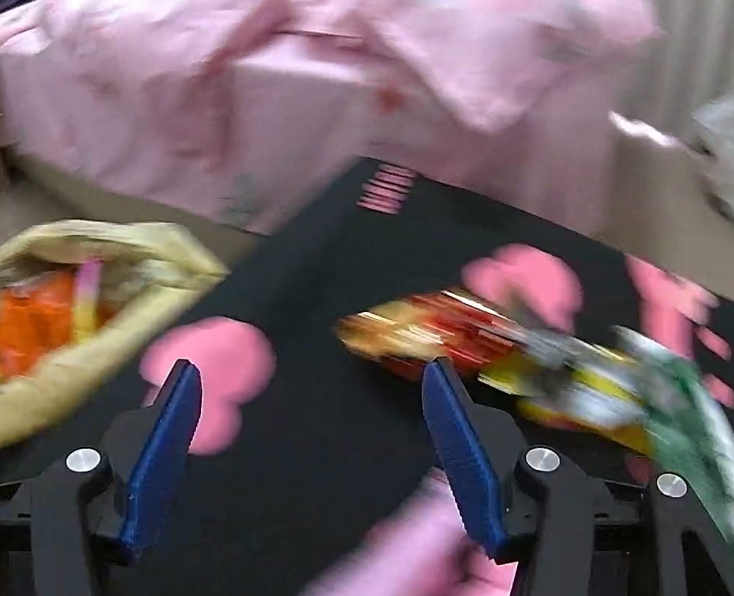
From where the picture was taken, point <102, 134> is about 78.6 cm away.
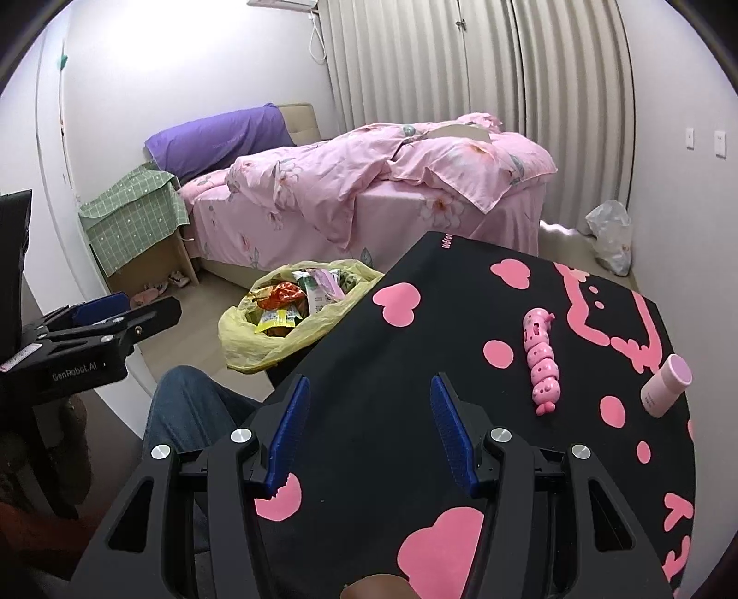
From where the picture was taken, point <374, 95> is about 206.9 cm away.
